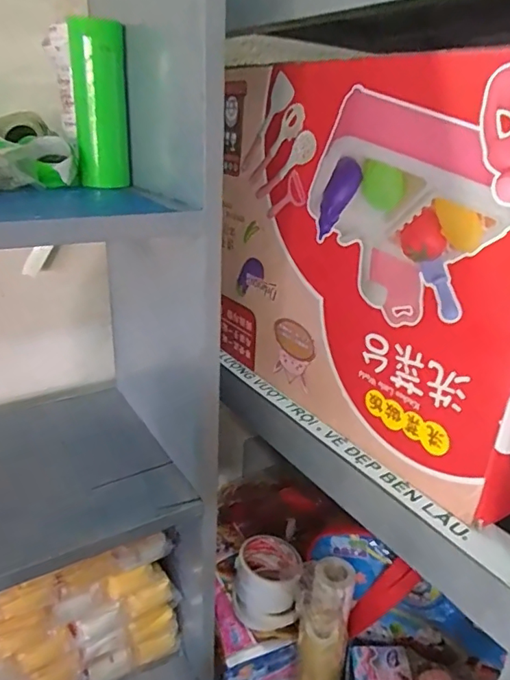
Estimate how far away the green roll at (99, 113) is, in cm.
49.0
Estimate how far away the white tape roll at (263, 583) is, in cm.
70.5
